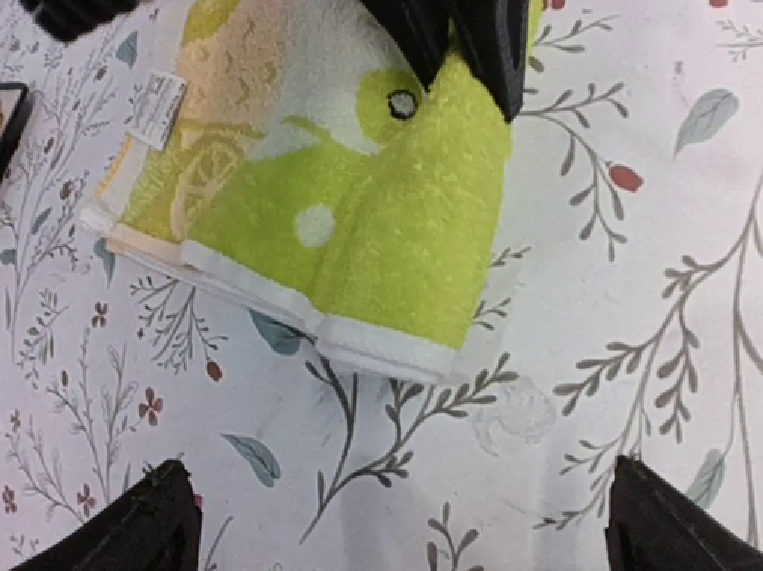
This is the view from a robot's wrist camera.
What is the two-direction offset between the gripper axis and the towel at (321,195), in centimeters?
Left by 2.4 centimeters, then up by 3.1 centimeters.
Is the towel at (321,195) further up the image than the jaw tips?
Yep.
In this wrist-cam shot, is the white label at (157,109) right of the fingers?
Nope.
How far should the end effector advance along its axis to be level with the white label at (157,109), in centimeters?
Approx. 13.3 centimeters.
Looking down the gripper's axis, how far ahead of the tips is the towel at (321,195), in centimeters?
Approx. 8.3 centimeters.
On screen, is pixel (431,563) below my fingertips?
Yep.
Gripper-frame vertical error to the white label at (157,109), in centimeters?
Up by 5.1 centimeters.
